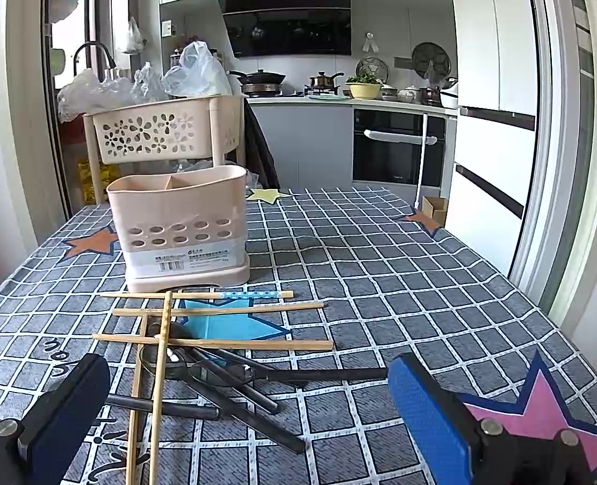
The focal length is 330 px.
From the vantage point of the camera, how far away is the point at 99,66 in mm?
1760

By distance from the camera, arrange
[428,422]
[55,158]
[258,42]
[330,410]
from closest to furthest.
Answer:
[428,422]
[330,410]
[55,158]
[258,42]

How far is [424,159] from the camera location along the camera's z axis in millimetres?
1900

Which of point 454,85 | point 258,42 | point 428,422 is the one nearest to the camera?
point 428,422

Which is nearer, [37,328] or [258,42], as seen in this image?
[37,328]

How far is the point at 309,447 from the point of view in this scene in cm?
19.5

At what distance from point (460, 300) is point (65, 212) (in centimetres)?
94.5

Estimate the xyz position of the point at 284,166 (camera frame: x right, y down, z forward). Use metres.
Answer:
(-0.079, -0.473, 2.018)

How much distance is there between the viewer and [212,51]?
2167 mm

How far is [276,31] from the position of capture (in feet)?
6.662

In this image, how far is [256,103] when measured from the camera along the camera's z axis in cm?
187.6

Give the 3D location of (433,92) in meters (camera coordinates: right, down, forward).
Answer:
(0.968, -1.035, 1.990)

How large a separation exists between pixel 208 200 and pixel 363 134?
1.757 meters

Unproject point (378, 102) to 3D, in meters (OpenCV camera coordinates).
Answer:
(0.498, -0.831, 1.813)

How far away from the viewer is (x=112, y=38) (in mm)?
1710

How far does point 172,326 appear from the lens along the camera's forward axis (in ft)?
0.987

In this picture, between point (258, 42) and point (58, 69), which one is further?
point (258, 42)

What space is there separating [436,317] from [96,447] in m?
0.340

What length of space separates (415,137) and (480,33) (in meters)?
0.879

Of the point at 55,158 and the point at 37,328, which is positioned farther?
the point at 55,158

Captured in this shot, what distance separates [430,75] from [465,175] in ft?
4.222

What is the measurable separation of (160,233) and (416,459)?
32.0 cm

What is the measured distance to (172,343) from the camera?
0.899 feet
